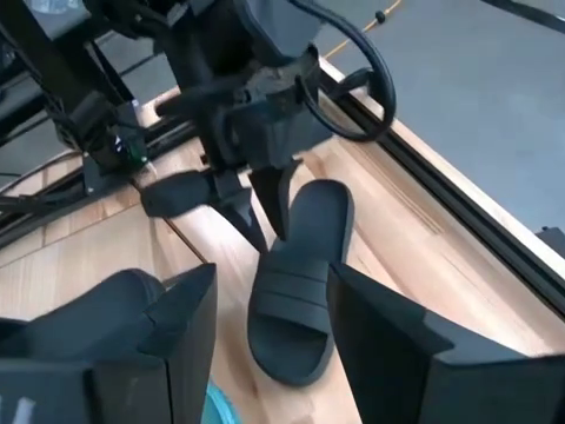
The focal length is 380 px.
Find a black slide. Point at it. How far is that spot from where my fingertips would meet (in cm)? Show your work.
Where the fingertips would meet: at (277, 278), depth ≈ 10.9 cm
Black slide: at (288, 330), depth ≈ 39.0 cm
Ahead = object depth − fingertip depth = 39.0 − 10.9 = 28.1 cm
Right of the fingertips ≈ 3.9 cm
Down from the fingertips ≈ 10.1 cm
Total distance = √(ahead² + right² + down²) = √(28.1² + 3.9² + 10.1²) = 30.1 cm
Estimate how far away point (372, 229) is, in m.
0.452
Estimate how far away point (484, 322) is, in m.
0.355
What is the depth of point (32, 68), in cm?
50.9
